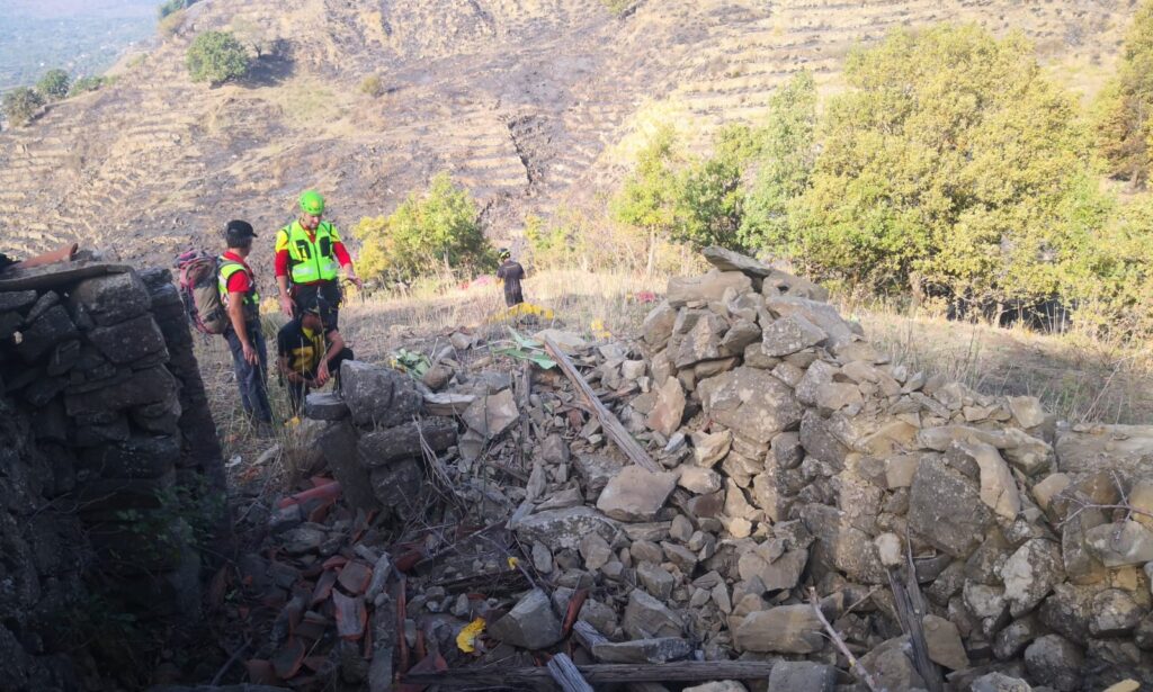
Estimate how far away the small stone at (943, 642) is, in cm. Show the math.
Edge pixels: (934, 614), (952, 670)
Actual span: about 25.3 cm
Span in pixels = sqrt((952 - 934)^2 + (670 - 614)^2) = 59 px
Focal length: about 610 px
Distance = focal length * actual span / span in pixels = 610 * 25.3 / 59 = 261.6 cm
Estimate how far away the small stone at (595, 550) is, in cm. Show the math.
Edge pixels: (592, 533), (592, 571)
Actual span: about 22.4 cm
Span in pixels = 571 - 533 = 38 px
Distance = focal length * actual span / span in pixels = 610 * 22.4 / 38 = 359.6 cm
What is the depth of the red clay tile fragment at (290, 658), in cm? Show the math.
Edge pixels: (302, 639), (276, 677)
Actual span: about 24.1 cm
Span in pixels = sqrt((302 - 276)^2 + (677 - 639)^2) = 46 px
Distance = focal length * actual span / span in pixels = 610 * 24.1 / 46 = 319.6 cm
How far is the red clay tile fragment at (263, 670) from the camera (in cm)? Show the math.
Edge pixels: (245, 661), (277, 685)
Actual span: about 20.4 cm
Span in pixels = sqrt((277 - 245)^2 + (685 - 661)^2) = 40 px
Distance = focal length * actual span / span in pixels = 610 * 20.4 / 40 = 311.1 cm
